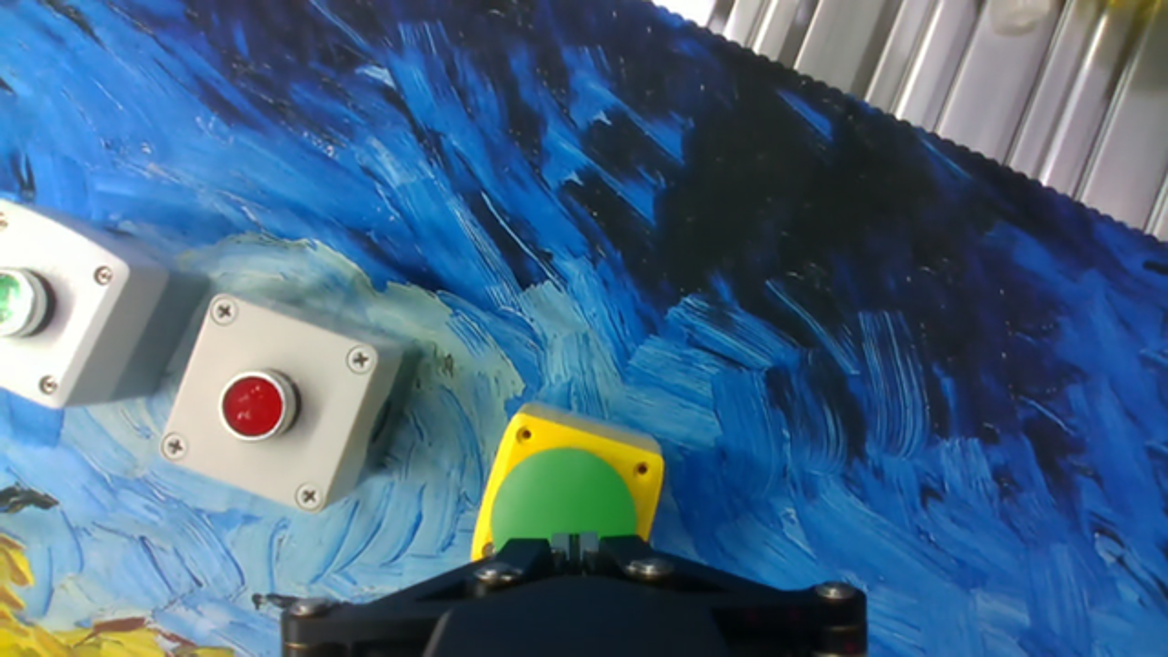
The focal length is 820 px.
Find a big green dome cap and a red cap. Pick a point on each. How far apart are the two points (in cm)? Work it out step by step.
Big green dome cap: pixel (555, 493), depth ≈ 33.7 cm
Red cap: pixel (256, 406), depth ≈ 32.9 cm
Offset in the image plane ≈ 12.4 cm
Depth offset = 33.7 − 32.9 = 0.8 cm
Straight-line distance = √(offset in the image plane² + depth offset²) = √(12.4² + 0.8²) = 12.4 cm
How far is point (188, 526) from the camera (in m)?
0.424
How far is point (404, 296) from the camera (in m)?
0.423
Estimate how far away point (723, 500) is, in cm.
41.9
